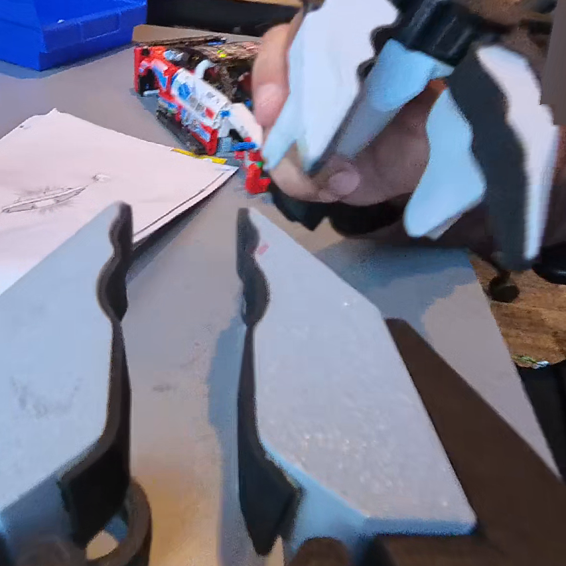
Operator: depth check: the surface at x=543, y=199 beyond the surface at x=451, y=118? Return a boolean.
Robot: False
Operator: I need the actual distance from the surface at x=451, y=118 to the surface at x=310, y=447, not the on-screen one. Answer in mm.
Robot: Straight line: 171 millimetres.
Operator: does the surface at x=119, y=425 sit closer to the lens than the surface at x=222, y=374 does
Return a boolean.
Robot: True
Operator: Depth reading at the surface at x=310, y=447? Answer in mm.
Robot: It's about 75 millimetres away.
Operator: Tell me whether the surface at x=248, y=175 is closer to the camera than the surface at x=200, y=10. Return a boolean.
Robot: True
